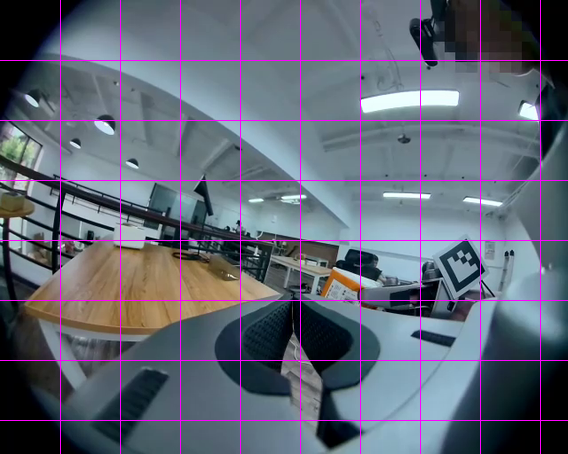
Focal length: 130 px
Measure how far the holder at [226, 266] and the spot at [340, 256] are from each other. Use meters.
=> 4.7
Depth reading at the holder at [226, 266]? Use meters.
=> 0.8
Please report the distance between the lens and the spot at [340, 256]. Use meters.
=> 4.8
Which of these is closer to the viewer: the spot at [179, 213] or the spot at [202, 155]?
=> spot at [202, 155]
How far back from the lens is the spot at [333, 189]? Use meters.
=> 3.5
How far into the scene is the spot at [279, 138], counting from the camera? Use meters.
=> 2.0
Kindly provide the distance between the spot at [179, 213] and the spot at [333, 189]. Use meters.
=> 6.9
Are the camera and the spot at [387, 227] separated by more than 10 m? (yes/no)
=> no
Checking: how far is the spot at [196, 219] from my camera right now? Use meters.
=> 5.9
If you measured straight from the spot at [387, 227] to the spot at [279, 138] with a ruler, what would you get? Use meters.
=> 4.3
